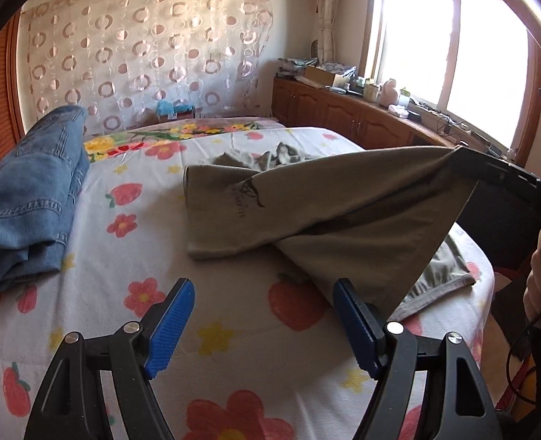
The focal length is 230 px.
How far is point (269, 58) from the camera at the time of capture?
173.8cm

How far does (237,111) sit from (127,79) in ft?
3.428

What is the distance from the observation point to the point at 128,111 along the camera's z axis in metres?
1.462

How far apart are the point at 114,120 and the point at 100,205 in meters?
1.813

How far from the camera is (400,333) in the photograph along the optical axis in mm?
64

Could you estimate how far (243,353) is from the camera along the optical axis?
13.1 cm

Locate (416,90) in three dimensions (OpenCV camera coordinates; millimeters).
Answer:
(1109, -987, 1263)

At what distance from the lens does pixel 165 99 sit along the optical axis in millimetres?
1581

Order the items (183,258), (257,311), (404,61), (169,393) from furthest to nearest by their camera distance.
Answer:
1. (404,61)
2. (183,258)
3. (257,311)
4. (169,393)

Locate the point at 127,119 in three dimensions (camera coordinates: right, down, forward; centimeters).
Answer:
(-117.9, -84.3, 149.4)

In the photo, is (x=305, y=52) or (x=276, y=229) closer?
(x=276, y=229)

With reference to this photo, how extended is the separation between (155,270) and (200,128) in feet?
3.888

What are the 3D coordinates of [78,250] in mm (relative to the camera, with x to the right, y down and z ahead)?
(-193, 28, 169)

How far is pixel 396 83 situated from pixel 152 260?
1.722 meters

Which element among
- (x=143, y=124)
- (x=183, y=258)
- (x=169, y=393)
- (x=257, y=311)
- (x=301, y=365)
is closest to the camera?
(x=169, y=393)

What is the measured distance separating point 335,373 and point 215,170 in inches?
8.39

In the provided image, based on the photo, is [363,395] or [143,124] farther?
[143,124]

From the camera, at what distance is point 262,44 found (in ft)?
5.279

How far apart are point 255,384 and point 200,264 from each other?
0.104 metres

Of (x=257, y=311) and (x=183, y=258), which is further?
(x=183, y=258)

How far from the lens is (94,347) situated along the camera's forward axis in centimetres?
5.3

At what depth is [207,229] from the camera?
0.203m

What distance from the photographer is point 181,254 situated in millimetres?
186
